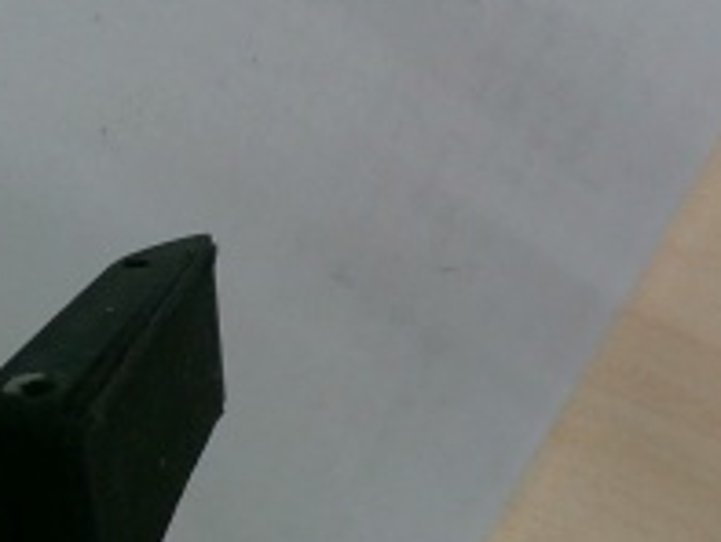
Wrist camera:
how far apart the spot at pixel [649, 93] and the spot at pixel [536, 12]
(Unit: centimeters) Leave out the unit.
Answer:
3.7
how far apart the spot at pixel [448, 1] and the spot at pixel [547, 170]
(Unit: centimeters) Leave out the unit.
Answer:
5.1
how far apart the spot at pixel [261, 203] and the spot at pixel [86, 199]
(Unit: centimeters) Leave out the unit.
Answer:
4.5
What's the distance to the spot at pixel [547, 170] from the camera position, in centimeters? Leave out the unit.
Answer:
20.4
